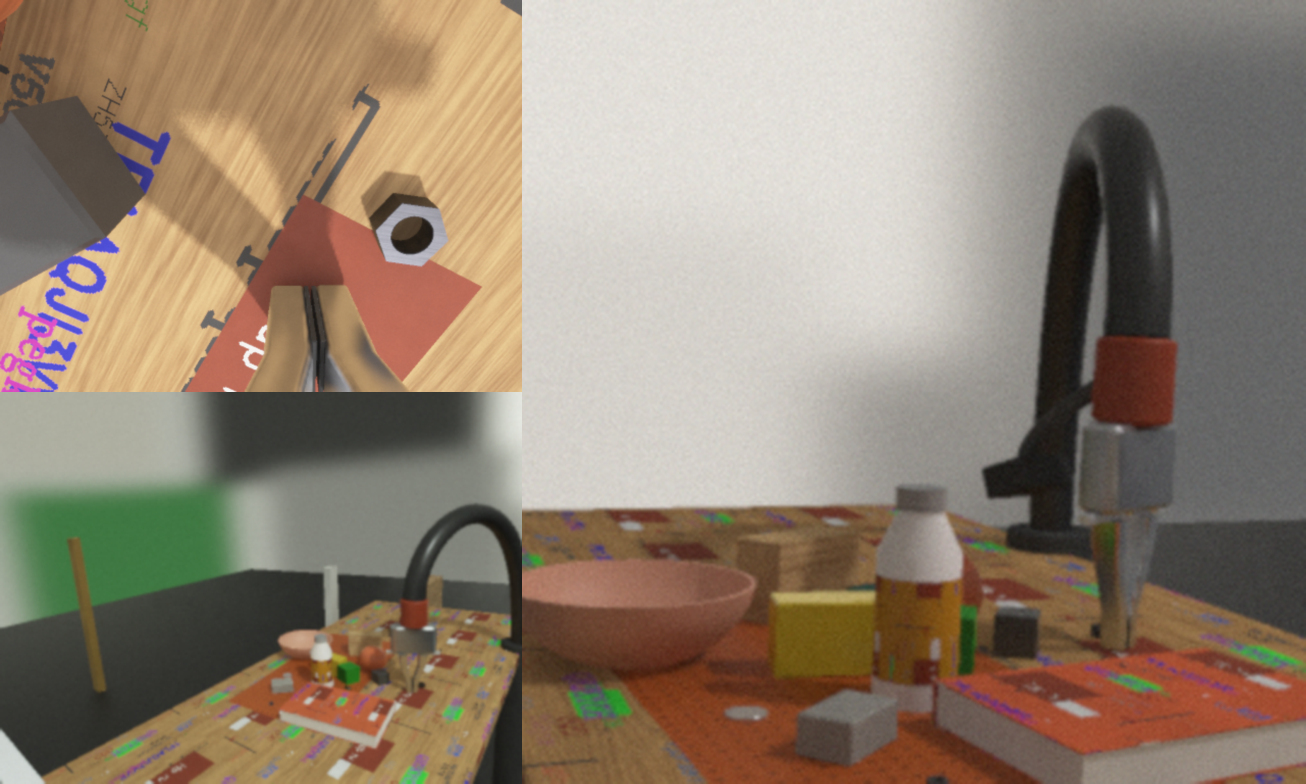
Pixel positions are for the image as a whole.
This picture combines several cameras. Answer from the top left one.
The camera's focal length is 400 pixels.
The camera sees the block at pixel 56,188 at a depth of 7.7 cm.
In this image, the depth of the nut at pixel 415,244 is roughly 10.6 cm.
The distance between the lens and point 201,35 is 9.4 cm.
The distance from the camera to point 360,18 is 9.2 cm.
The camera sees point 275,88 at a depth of 9.8 cm.
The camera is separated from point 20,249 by 8.2 cm.
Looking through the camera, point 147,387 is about 13.1 cm away.
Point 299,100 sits 9.9 cm from the camera.
